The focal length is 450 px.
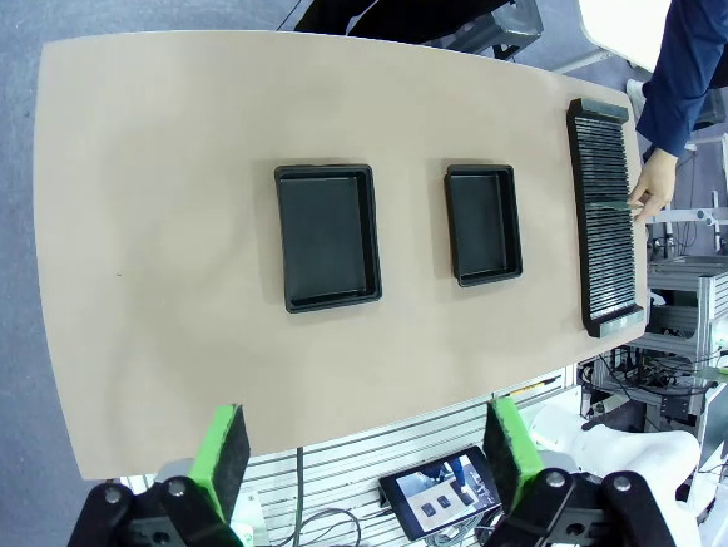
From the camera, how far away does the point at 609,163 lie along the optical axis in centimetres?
84.5

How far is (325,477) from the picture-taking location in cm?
79.5

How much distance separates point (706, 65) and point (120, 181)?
84.9 cm

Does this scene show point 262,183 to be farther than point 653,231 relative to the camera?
No

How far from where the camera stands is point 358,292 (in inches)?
25.15

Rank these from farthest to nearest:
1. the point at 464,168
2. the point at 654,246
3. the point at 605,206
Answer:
the point at 654,246, the point at 605,206, the point at 464,168

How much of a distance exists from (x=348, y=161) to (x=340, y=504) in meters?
0.642

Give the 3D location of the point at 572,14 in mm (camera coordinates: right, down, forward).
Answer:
(1164, -1450, 2050)

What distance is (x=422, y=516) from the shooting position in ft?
2.542

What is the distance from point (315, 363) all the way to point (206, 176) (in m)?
0.296

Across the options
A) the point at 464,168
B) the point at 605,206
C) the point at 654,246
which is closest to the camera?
the point at 464,168

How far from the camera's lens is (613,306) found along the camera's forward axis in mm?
870

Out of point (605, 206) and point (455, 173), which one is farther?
point (605, 206)

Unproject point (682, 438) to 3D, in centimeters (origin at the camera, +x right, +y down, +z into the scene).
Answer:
(66.2, 34.4, 72.9)

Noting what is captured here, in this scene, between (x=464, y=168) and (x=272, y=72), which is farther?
(x=464, y=168)

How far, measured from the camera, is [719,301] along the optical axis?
1.520 m

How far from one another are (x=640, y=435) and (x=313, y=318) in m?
0.737

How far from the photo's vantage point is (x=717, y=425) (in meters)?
1.483

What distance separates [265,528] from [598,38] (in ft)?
4.182

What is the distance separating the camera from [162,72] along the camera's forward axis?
1.685 ft

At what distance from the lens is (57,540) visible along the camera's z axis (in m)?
1.164

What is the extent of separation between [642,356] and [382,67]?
210.8 cm

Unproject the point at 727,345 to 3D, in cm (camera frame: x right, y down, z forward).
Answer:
(156.5, 31.2, 147.7)
